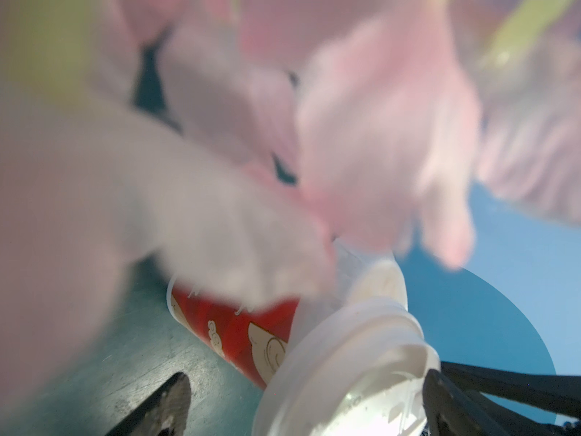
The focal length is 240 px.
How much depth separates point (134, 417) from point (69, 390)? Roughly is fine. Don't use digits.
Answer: ten centimetres
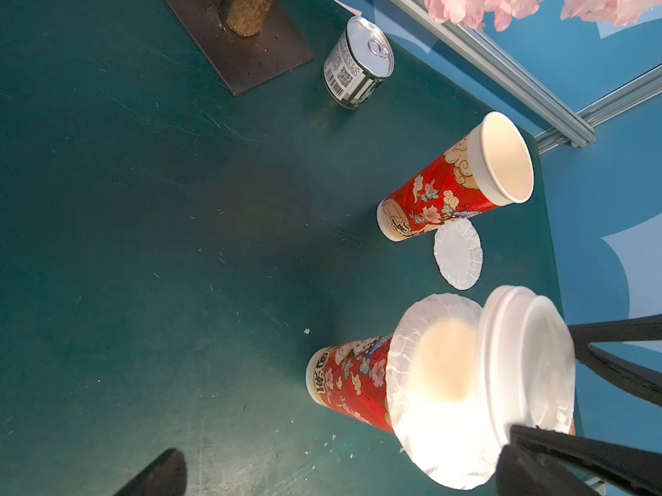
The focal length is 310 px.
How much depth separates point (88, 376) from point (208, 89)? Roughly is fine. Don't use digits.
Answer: eleven centimetres
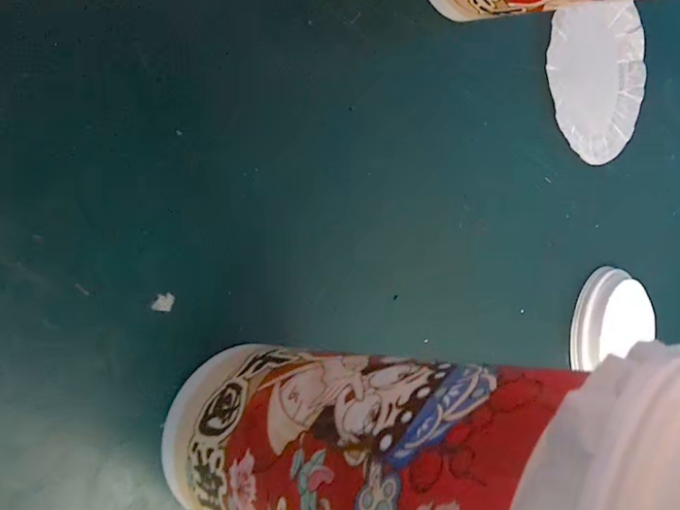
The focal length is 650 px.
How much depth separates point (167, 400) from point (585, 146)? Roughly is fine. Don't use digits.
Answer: fifteen centimetres
